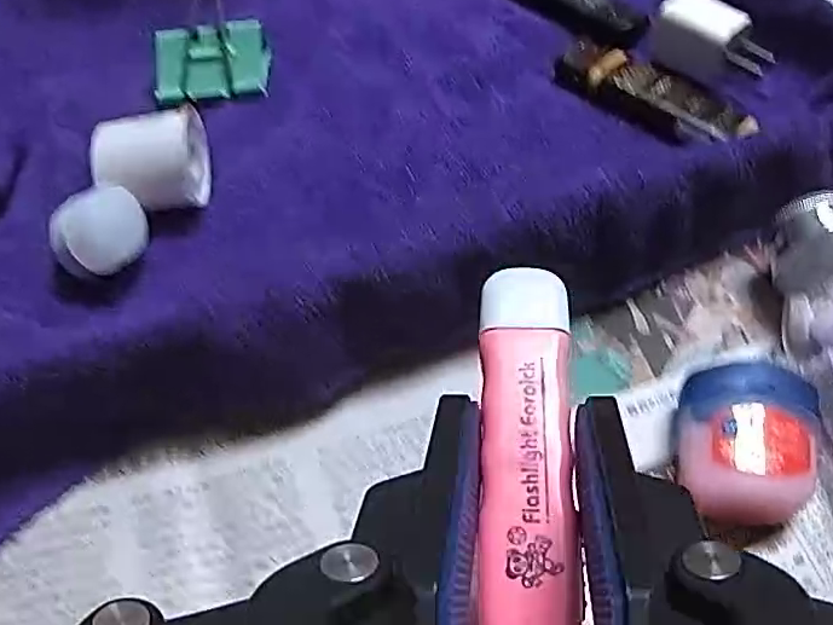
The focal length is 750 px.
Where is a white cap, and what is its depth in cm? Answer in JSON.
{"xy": [519, 300], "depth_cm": 13.1}
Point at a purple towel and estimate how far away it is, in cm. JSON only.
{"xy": [411, 152], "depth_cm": 24.0}
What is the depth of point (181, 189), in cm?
20.3
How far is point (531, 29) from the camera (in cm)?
29.3
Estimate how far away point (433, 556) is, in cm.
7.9
